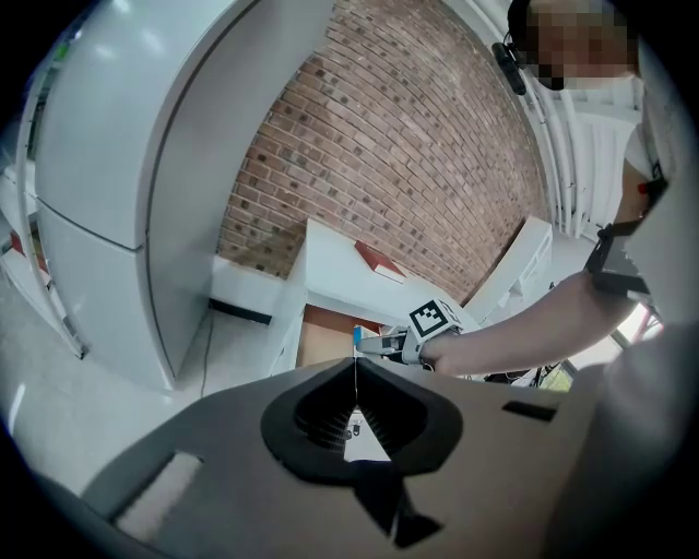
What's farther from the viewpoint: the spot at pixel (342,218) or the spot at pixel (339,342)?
The spot at pixel (342,218).

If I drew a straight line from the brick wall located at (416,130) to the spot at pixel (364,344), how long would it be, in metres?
1.047 m.

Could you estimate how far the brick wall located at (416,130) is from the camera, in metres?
0.695 m.

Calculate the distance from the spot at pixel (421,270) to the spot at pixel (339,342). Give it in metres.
0.912 m.

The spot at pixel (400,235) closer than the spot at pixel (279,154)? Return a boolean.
False

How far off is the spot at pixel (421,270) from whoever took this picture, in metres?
1.221 m.

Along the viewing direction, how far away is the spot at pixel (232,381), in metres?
0.623 m.

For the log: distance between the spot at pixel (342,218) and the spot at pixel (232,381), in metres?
1.004 m.

